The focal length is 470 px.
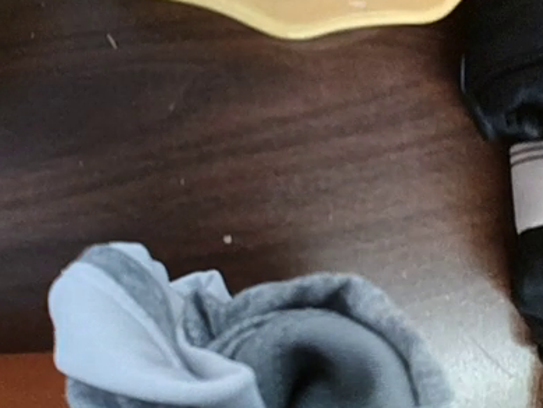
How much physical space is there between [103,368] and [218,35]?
0.382 feet

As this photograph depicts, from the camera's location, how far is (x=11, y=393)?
0.415ft

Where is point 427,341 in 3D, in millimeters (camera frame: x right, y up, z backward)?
(65, -58, -183)

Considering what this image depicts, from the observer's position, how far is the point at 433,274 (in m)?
0.178

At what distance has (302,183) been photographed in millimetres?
164

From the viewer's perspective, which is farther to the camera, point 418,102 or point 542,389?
point 542,389

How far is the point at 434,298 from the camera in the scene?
0.180m

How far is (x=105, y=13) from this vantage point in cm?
14.4

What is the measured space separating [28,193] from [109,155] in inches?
1.29

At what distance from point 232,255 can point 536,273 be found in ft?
0.370

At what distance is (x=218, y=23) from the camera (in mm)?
151

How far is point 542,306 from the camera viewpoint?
0.164 meters

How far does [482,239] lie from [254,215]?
95 millimetres

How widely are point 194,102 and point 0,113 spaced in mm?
70

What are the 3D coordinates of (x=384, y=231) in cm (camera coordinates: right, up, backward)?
(4.2, -1.0, -17.2)

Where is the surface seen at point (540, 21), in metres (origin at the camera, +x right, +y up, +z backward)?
(0.083, 0.056, -0.121)

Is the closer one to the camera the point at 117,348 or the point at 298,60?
the point at 117,348

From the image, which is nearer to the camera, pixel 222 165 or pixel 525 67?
pixel 525 67

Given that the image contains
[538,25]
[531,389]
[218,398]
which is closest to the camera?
[218,398]

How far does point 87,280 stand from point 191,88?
0.089 m

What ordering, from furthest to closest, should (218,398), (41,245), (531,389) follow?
1. (531,389)
2. (41,245)
3. (218,398)

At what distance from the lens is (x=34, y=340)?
15.8cm

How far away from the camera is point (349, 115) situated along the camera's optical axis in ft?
0.536
